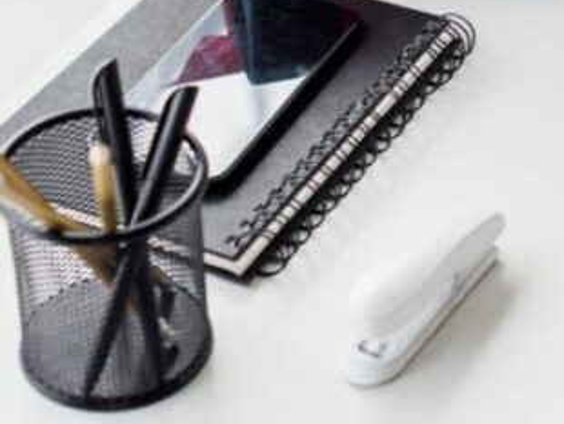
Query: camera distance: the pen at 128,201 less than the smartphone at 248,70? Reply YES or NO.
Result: YES
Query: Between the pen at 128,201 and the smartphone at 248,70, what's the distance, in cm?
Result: roughly 18.7 centimetres
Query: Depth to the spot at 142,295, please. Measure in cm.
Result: roughly 116.7 centimetres
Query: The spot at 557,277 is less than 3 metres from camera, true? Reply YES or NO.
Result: YES
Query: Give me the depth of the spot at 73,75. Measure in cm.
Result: roughly 134.7 centimetres
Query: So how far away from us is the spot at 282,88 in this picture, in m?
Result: roughly 1.333 metres
